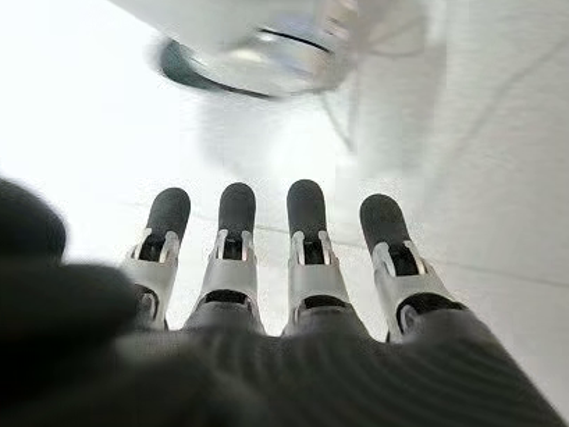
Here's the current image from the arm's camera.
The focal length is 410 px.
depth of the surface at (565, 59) 28.2 cm
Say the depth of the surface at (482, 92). 30.7 cm
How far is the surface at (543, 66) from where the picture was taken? 28.9 cm
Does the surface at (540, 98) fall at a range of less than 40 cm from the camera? Yes
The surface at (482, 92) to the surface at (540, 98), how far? 3.4 cm
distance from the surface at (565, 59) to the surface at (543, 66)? 1.2 cm
